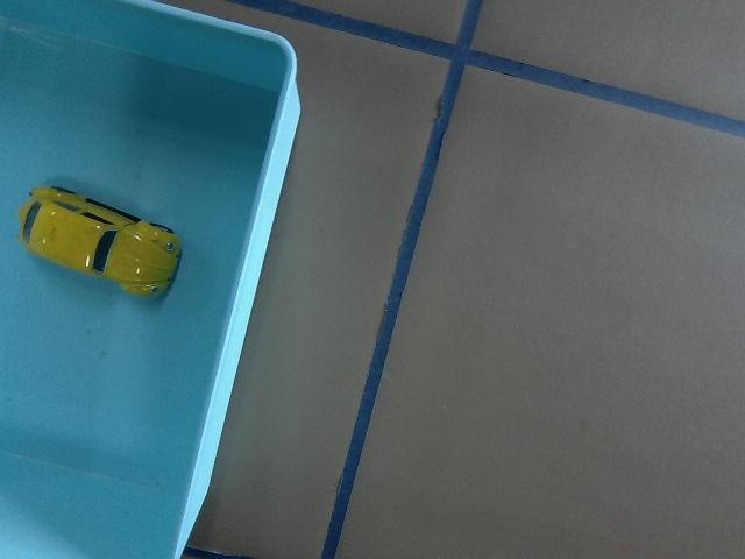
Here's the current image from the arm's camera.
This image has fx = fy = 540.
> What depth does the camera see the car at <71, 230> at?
34.2 centimeters
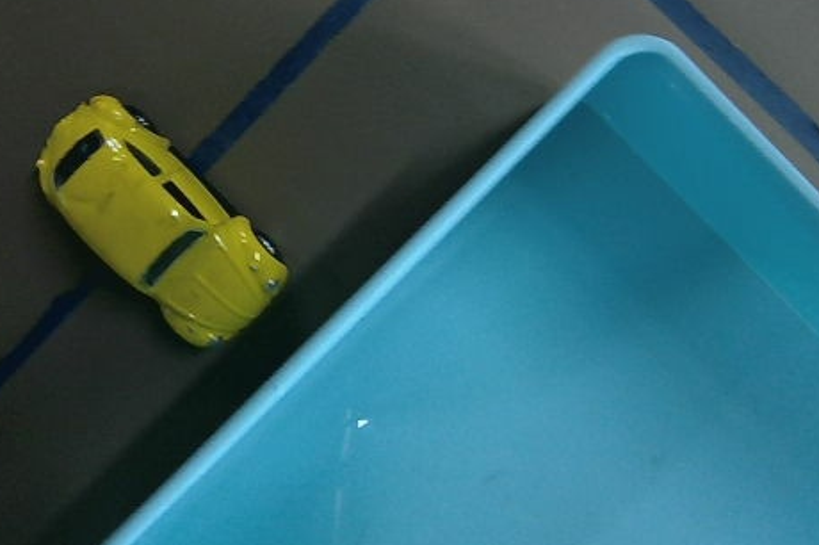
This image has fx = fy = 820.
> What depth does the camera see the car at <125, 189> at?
29.4 centimeters
